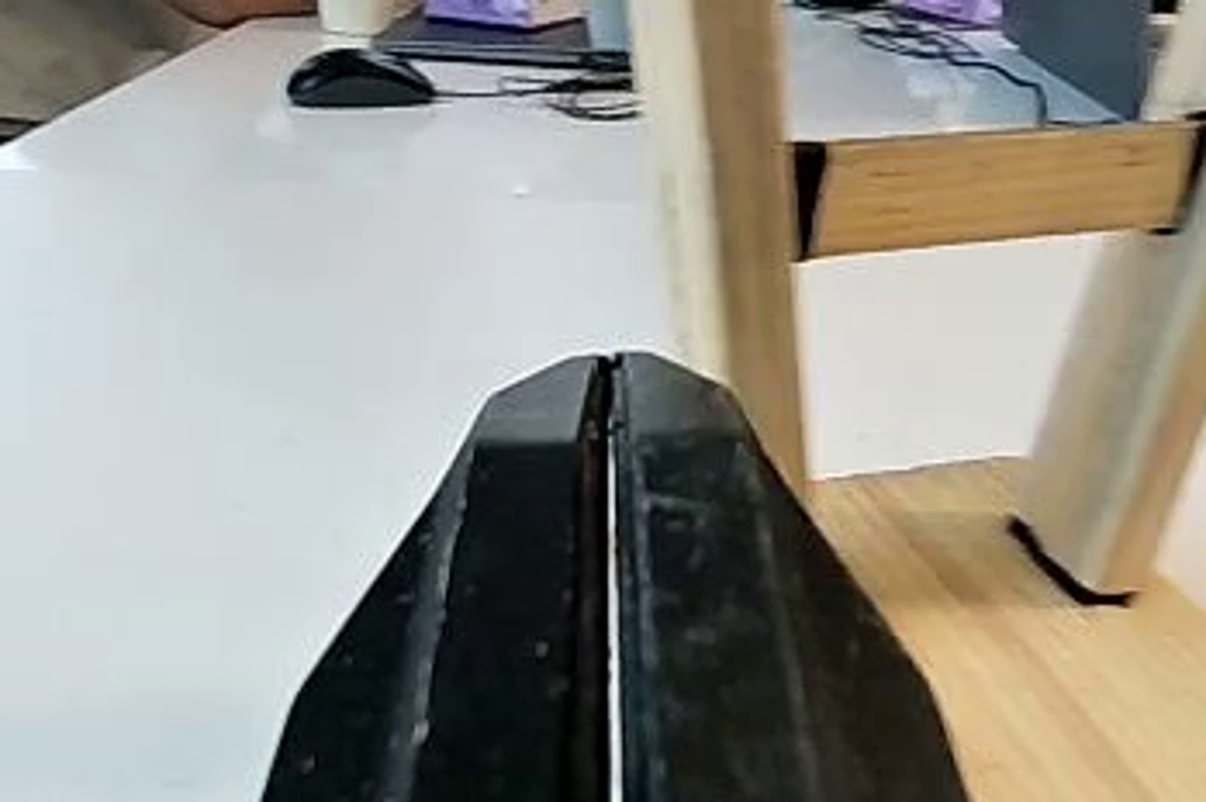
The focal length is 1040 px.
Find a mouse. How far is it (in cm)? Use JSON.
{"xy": [347, 77], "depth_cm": 75.9}
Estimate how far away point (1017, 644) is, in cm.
26.5
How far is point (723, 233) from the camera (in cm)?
20.3
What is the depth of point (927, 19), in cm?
111.4
